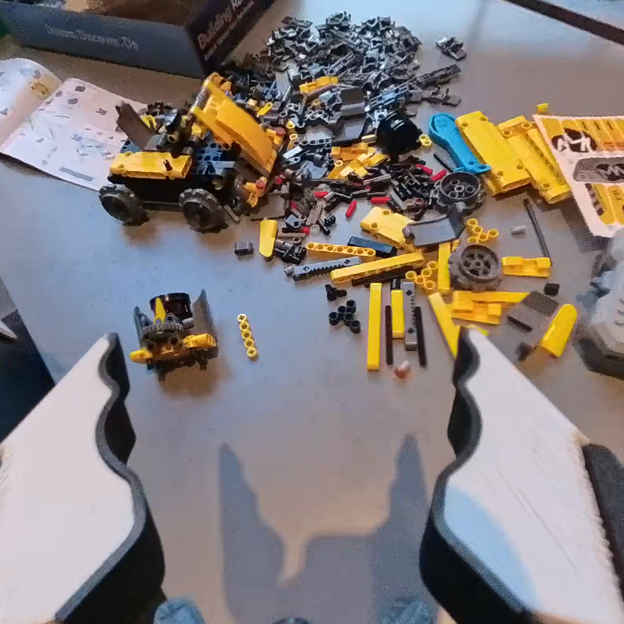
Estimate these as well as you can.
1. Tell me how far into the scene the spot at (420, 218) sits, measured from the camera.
It's 37.8 cm away.
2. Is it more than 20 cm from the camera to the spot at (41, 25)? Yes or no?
yes
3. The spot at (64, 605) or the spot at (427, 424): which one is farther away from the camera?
I'd go with the spot at (427, 424).
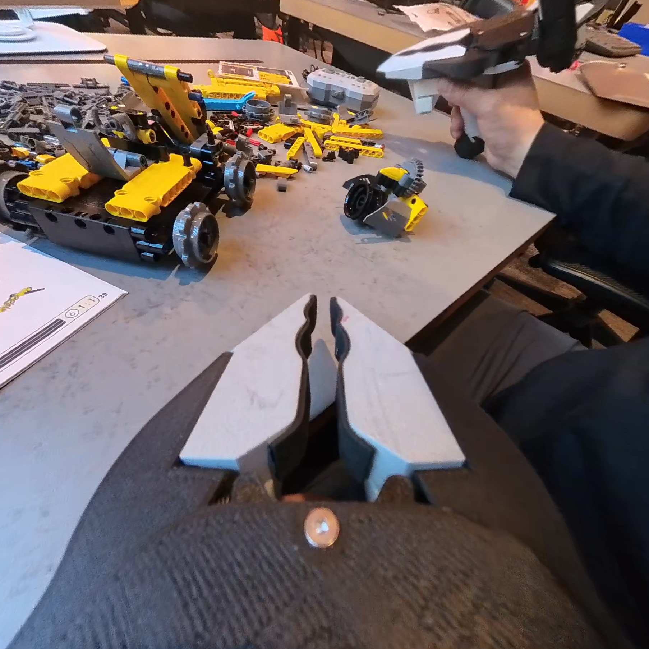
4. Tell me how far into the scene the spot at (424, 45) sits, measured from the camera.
It's 33.0 cm away.
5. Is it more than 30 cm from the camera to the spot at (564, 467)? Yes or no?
no
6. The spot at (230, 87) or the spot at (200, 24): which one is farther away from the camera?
I'd go with the spot at (200, 24).
